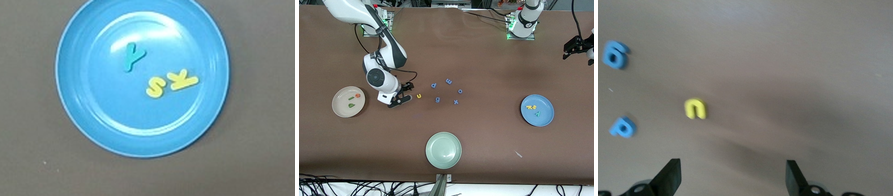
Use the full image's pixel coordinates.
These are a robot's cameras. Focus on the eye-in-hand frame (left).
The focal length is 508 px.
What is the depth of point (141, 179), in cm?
61.3
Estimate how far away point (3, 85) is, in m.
0.60
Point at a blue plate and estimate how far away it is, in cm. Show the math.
Pixel: (99, 107)
Opposite edges: (55, 70), (230, 70)
Span in pixels = 230 - 55 = 175 px
True span ~ 20.0 cm
Depth = focal length * true span / span in pixels = 508 * 20.0 / 175 = 58.1 cm
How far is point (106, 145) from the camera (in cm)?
59.0
